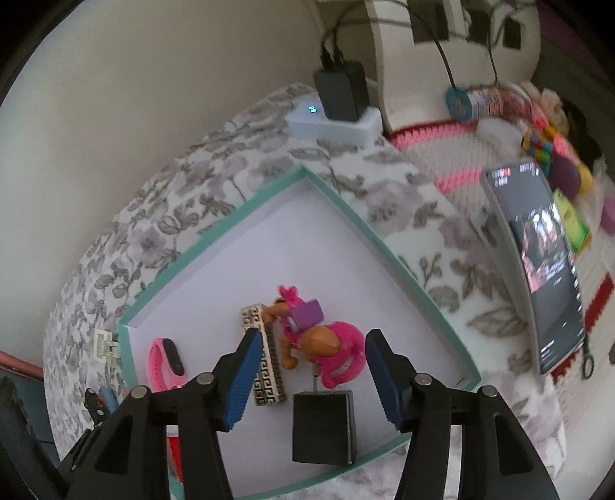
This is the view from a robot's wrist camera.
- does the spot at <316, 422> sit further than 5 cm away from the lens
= Yes
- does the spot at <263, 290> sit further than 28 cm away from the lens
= No
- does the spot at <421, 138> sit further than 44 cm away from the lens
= No
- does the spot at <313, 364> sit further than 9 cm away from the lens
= Yes
